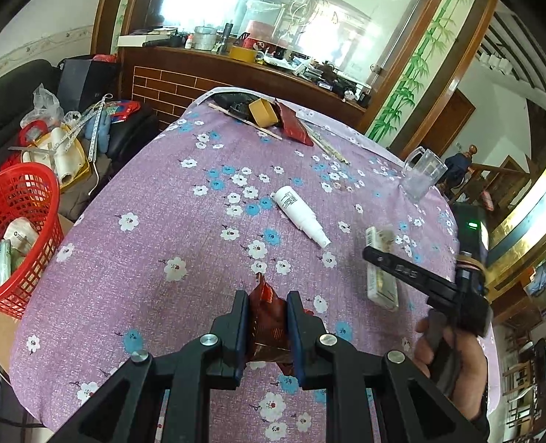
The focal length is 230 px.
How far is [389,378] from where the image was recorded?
0.053 metres

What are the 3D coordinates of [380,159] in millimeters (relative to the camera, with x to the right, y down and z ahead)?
(363, -215, 680)

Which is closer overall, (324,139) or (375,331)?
(375,331)

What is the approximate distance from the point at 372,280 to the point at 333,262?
0.058m

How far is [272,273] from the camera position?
0.789 feet

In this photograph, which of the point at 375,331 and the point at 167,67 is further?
the point at 167,67

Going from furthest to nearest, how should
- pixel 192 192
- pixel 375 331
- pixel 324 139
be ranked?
1. pixel 324 139
2. pixel 192 192
3. pixel 375 331

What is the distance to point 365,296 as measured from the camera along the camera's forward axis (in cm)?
26.4

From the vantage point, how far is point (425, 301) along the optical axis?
0.995 ft

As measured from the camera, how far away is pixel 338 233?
1.075 feet

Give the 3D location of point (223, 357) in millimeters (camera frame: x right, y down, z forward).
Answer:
(-18, 49, 69)

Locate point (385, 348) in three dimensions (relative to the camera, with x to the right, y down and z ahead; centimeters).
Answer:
(14.2, 15.3, 22.0)

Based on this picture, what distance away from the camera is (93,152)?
0.572 meters

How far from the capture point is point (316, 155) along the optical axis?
0.480 metres

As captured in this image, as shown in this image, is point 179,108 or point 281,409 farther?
point 179,108

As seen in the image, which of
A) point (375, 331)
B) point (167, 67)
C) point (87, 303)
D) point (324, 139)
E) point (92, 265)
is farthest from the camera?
point (167, 67)

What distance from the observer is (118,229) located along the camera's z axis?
0.200m

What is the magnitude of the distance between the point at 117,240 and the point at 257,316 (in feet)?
0.591

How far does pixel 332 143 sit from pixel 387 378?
59.8 centimetres

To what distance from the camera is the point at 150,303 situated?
0.169 metres

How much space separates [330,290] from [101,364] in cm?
25.0

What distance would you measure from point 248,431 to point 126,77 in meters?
1.350

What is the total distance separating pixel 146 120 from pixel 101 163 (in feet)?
1.091
